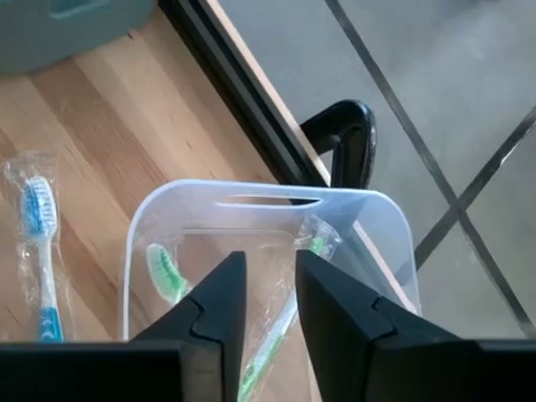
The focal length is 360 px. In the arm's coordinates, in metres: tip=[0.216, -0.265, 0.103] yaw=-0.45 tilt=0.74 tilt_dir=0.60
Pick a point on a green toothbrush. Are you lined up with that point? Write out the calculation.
Green toothbrush: pixel (165, 271)
Spot straight below the gripper: (181, 278)
Gap right in the picture ≈ -0.012 m
Gap up in the picture ≈ 0.003 m
Picture right, in the arm's axes = (cos(yaw), sin(yaw)) = (cos(-0.45), sin(-0.45)) = (0.900, -0.435)
Picture up, in the arm's axes = (-sin(yaw), cos(yaw)) = (0.435, 0.900)
Move = gap right × picture right + gap up × picture up = -0.012 × (0.900, -0.435) + 0.003 × (0.435, 0.900) = (-0.009, 0.008) m
Goal = tip + move = (0.216, -0.265) + (-0.009, 0.008) = (0.207, -0.257) m
Length of the move = √((-0.009)² + 0.008²) = 0.012 m
Lined up (within 0.02 m)? 0.012 < 0.02, so yes
